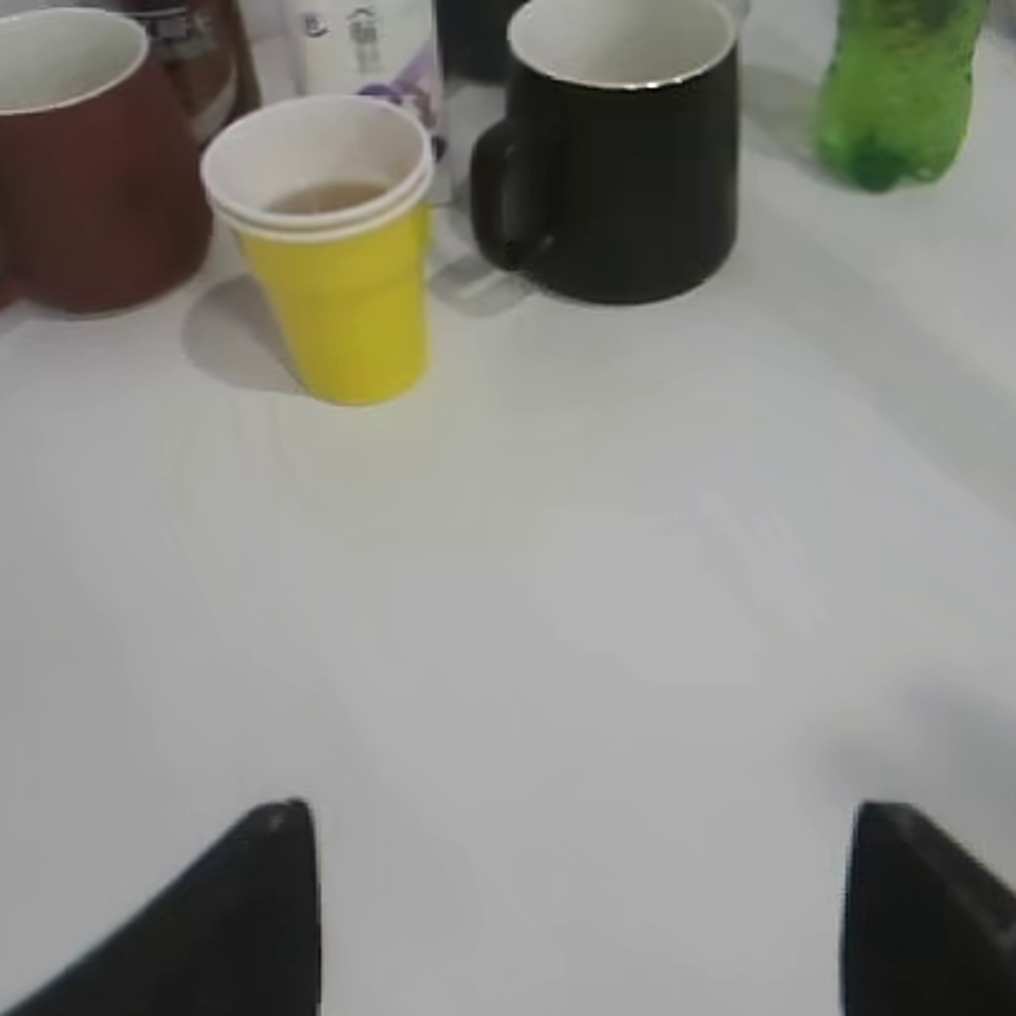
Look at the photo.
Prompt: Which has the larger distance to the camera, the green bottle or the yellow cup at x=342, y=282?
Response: The green bottle

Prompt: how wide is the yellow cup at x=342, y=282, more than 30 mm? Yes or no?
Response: Yes

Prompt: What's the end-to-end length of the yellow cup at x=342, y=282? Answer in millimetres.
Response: 98 mm

